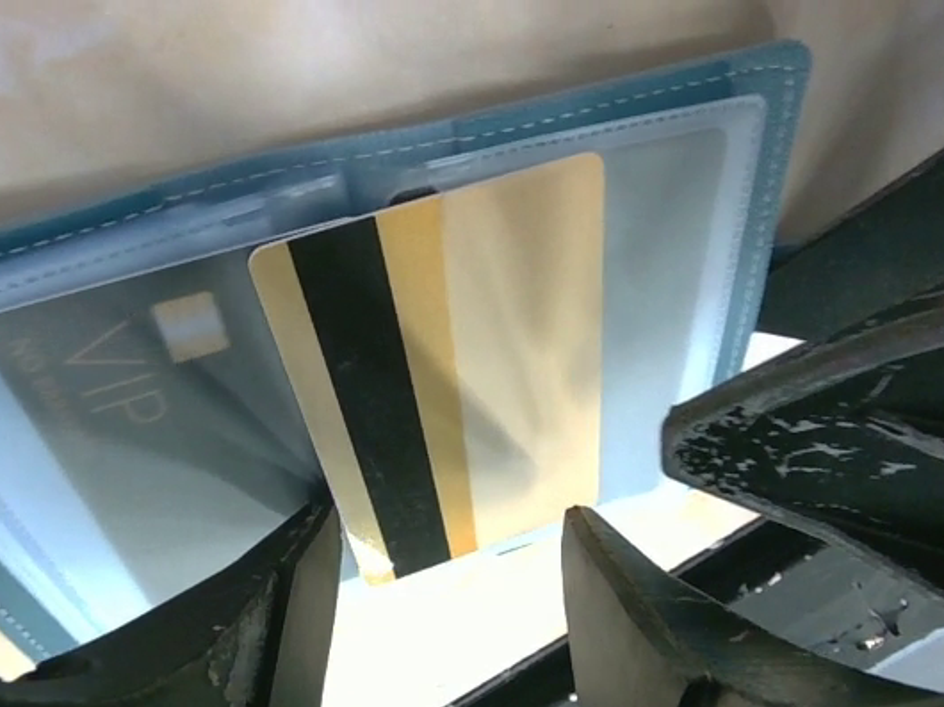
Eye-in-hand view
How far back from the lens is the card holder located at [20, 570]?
The photo places the card holder located at [20, 570] at a depth of 13.4 cm.

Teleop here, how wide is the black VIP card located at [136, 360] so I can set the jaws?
The width across the black VIP card located at [136, 360] works out to 3.8 cm.

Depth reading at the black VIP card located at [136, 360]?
The black VIP card located at [136, 360] sits 11.3 cm from the camera.

